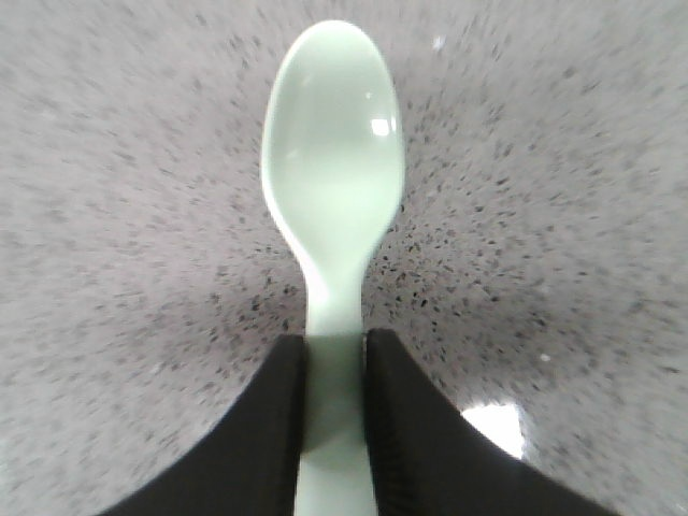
<question>So is the spot at pixel x=647, y=229 further from the camera than 330 mm, would you say?
(A) No
(B) Yes</question>
<answer>A</answer>
<question>Estimate the distance between the camera and the spot at pixel x=244, y=307.
(A) 203 mm
(B) 129 mm</question>
<answer>A</answer>
<question>Give me the depth of the spot at pixel x=622, y=358.
(A) 92 mm
(B) 45 mm
(C) 390 mm
(D) 190 mm</question>
<answer>D</answer>
<question>Let me know how far beyond the spot at pixel x=449, y=412 the spot at pixel x=564, y=182 sits along the viewing direction.
(A) 19 mm
(B) 113 mm
(C) 35 mm
(D) 63 mm</question>
<answer>B</answer>
